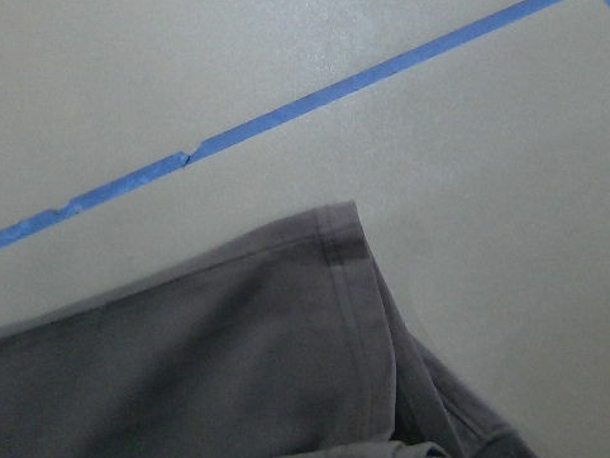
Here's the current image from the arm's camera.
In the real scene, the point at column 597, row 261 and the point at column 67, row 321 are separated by 11 in, point to point.
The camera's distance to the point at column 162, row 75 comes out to 14 in.
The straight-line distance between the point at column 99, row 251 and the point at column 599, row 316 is 10 in.
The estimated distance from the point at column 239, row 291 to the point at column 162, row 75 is 6 in.
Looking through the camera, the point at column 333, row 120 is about 13 in away.
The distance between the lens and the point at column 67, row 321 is 12 in.
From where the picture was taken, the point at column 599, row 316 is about 11 in away.
